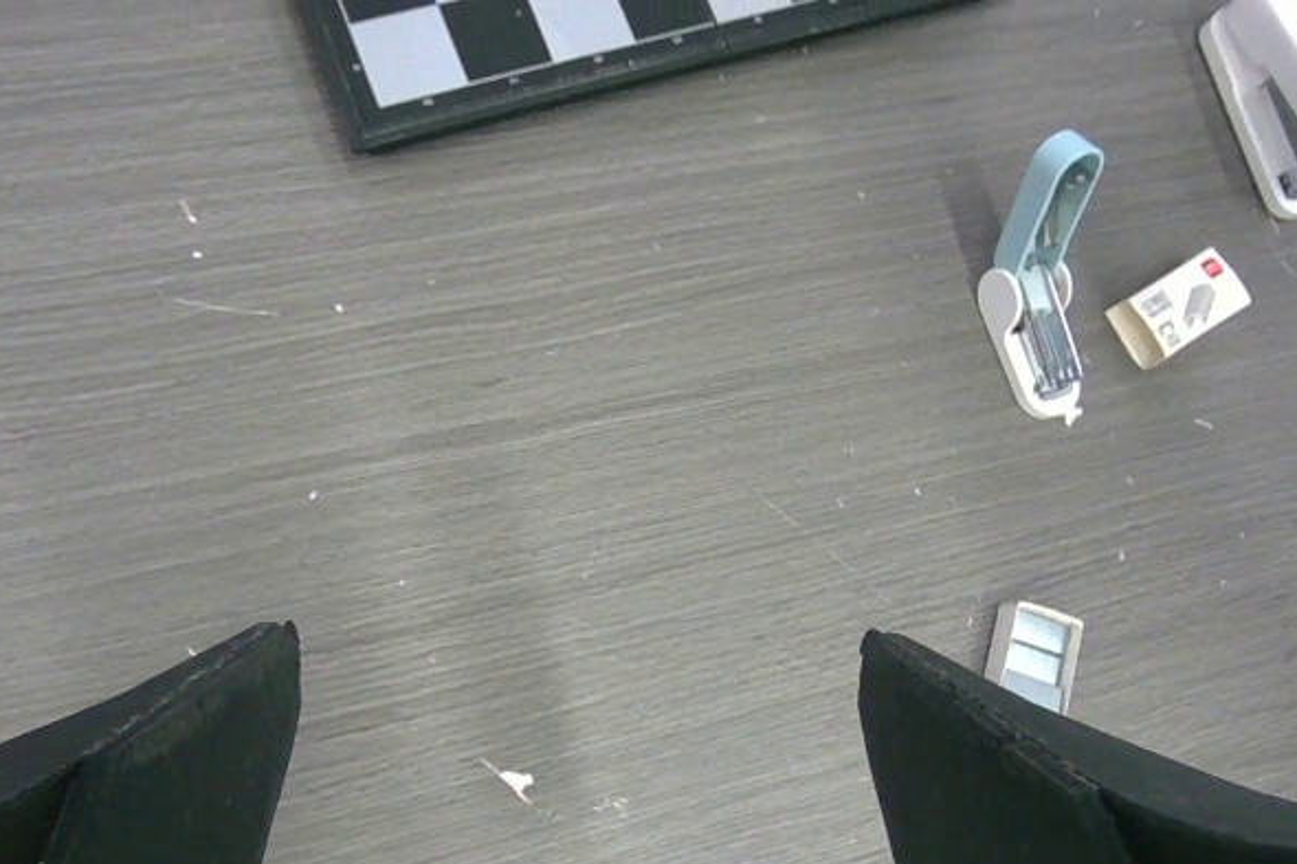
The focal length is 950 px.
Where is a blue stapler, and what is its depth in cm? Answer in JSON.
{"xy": [1023, 291], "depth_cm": 38.5}
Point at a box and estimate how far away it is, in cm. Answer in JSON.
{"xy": [1192, 297], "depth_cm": 40.4}
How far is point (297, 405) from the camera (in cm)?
35.1
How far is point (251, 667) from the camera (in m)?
0.129
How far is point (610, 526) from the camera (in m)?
0.363
